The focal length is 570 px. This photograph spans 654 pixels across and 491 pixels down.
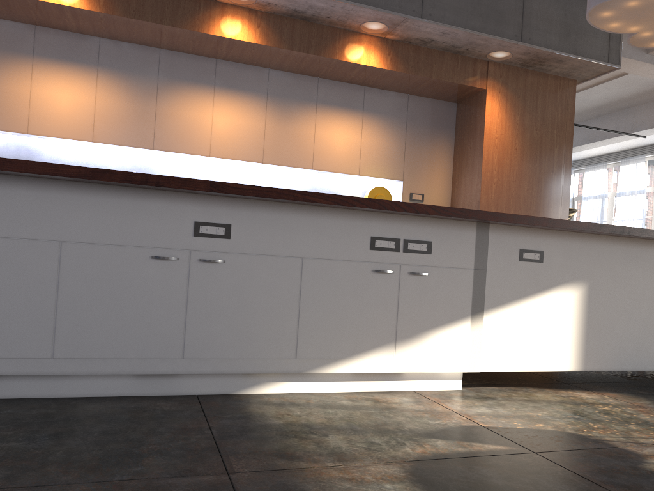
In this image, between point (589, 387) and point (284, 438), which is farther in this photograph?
point (589, 387)

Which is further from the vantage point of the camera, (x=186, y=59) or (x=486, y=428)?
(x=186, y=59)

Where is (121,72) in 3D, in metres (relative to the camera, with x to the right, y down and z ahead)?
(-1.98, -1.59, 4.87)

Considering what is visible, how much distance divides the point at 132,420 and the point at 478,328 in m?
1.78

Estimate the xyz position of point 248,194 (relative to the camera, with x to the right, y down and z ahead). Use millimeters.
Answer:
(-450, -280, 2485)

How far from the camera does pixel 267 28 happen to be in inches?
187

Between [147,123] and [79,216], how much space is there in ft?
9.34

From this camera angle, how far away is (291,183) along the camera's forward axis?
5643mm

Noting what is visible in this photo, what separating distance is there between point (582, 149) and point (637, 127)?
1.69m

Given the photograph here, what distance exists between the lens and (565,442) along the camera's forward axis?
2214mm

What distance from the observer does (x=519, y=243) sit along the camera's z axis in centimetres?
313

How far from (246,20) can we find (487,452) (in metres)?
4.01

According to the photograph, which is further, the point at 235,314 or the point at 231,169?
the point at 231,169

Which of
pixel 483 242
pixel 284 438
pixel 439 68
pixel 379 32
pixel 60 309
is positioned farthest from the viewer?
pixel 439 68

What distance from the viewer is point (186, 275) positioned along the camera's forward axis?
8.24ft

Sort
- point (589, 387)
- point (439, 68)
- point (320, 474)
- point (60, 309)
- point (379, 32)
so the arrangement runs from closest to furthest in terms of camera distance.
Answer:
1. point (320, 474)
2. point (60, 309)
3. point (589, 387)
4. point (379, 32)
5. point (439, 68)

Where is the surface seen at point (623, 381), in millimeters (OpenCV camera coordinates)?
(1766, 801, 3671)

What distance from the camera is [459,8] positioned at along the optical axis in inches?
190

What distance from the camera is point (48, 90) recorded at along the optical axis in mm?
4672

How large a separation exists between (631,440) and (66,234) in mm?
2461

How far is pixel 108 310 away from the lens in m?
2.40

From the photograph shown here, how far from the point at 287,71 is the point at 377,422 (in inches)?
156

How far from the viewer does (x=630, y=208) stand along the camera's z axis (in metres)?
14.0
